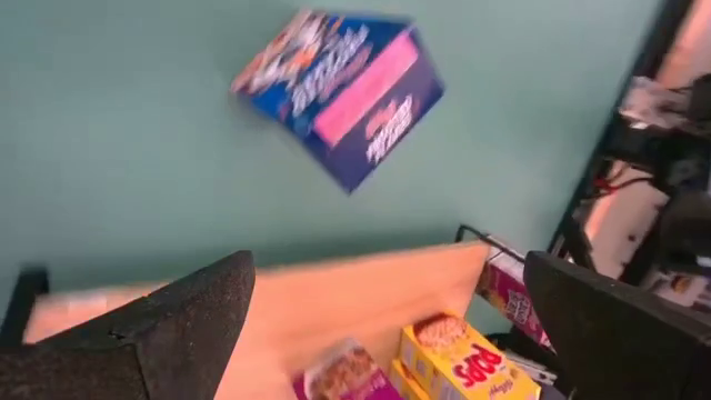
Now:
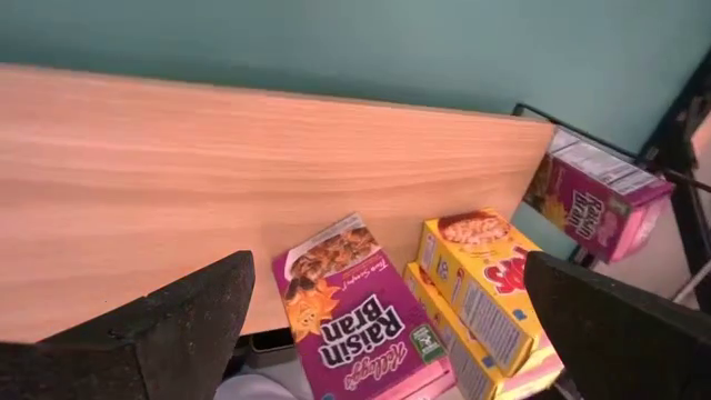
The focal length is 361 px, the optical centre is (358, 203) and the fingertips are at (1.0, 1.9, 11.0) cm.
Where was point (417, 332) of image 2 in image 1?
out of view
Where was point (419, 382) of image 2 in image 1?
out of view
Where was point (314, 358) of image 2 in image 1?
out of view
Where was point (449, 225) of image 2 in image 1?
[421, 330]
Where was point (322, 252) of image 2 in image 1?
[334, 374]
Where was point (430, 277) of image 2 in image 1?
[411, 371]
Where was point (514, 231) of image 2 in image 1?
[470, 329]
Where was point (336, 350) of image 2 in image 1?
out of view
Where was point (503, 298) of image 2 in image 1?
[469, 392]
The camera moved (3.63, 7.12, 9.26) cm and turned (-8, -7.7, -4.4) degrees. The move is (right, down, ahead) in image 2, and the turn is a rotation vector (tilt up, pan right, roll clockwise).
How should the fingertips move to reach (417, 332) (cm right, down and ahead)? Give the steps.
Same point in image 1: out of view, so can't triangulate
Estimated depth ≈ 18.9 cm
Right of the camera = (x − centre x) × depth ÷ focal length = (417 − 358) × 18.9 ÷ 361 = 3.1 cm
Down from the camera = (y − centre y) × depth ÷ focal length = (332 − 203) × 18.9 ÷ 361 = 6.8 cm
From the fingertips = (right, down, depth) − fingertips = (3.1, 6.8, 18.9) − (1.0, 1.9, 11.0) = (2.1, 4.9, 7.9) cm
If I closed now, would that point be between the fingertips? no
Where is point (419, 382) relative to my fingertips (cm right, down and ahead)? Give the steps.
Same point in image 1: out of view, so can't triangulate
Estimated depth ≈ 17.9 cm
Right of the camera = (x − centre x) × depth ÷ focal length = (419 − 358) × 17.9 ÷ 361 = 3.0 cm
Down from the camera = (y − centre y) × depth ÷ focal length = (382 − 203) × 17.9 ÷ 361 = 8.9 cm
From the fingertips = (right, down, depth) − fingertips = (3.0, 8.9, 17.9) − (1.0, 1.9, 11.0) = (2.0, 7.0, 6.9) cm
If I closed now, would that point be between the fingertips? no
